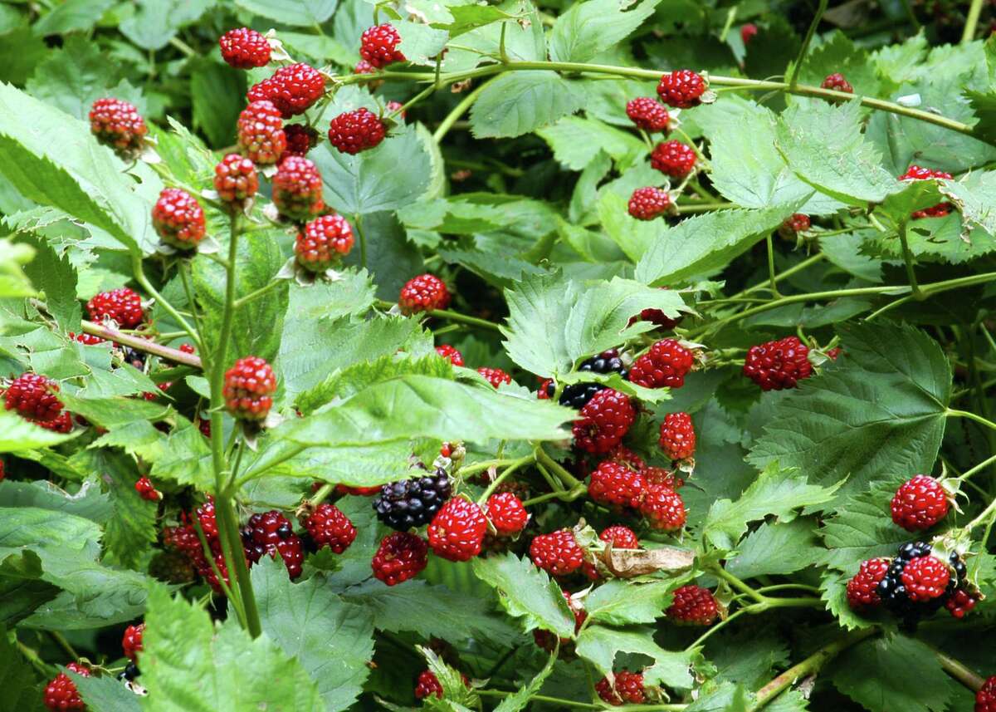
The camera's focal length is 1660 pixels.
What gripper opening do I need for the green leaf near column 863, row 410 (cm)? 4.5 cm
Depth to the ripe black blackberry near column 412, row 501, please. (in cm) 42.2 cm
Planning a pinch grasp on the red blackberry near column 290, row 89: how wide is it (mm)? 14 mm
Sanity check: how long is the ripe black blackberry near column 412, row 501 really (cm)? 2.0 cm
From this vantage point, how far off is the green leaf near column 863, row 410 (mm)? 474 mm
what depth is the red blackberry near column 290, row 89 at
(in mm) 464 mm
